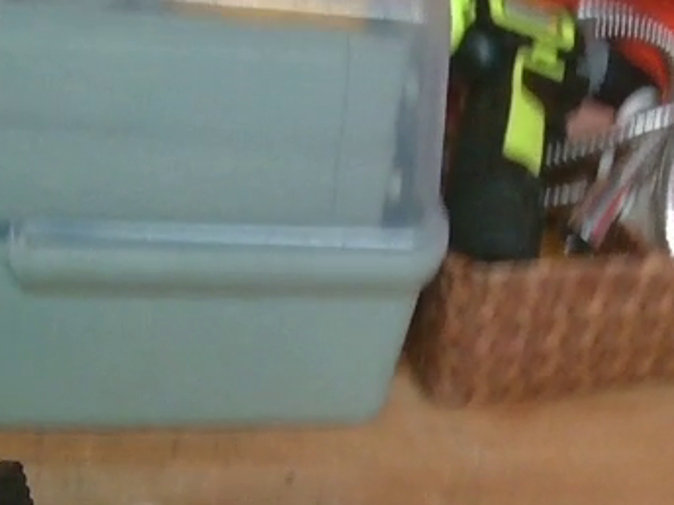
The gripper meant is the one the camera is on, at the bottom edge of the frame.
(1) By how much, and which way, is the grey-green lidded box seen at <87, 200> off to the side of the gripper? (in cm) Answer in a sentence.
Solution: The left/right gap between the gripper fingers and the grey-green lidded box seen at <87, 200> measures 11.7 centimeters to the left.
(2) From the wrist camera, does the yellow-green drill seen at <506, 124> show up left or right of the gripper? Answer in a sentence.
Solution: The yellow-green drill seen at <506, 124> is positioned to the gripper's right.
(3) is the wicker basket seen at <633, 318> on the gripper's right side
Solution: Yes
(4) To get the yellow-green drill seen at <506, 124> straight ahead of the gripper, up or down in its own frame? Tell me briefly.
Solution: Move the gripper down.
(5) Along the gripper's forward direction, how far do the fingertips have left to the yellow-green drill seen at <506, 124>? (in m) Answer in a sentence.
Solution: Projected onto the approach axis, the distance from the fingertips to the yellow-green drill seen at <506, 124> comes to 0.308 meters.
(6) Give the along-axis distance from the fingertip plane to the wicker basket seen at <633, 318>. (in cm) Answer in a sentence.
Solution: The approach-axis offset between the TCP and the wicker basket seen at <633, 318> is 25.5 centimeters.
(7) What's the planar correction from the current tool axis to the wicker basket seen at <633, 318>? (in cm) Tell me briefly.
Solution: Go 11.8 centimeters to the right and 13.4 centimeters down.
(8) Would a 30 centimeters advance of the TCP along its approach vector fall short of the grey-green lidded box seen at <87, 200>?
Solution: No
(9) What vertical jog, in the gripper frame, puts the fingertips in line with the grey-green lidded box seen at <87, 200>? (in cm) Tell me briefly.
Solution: Shift 4.2 centimeters down.
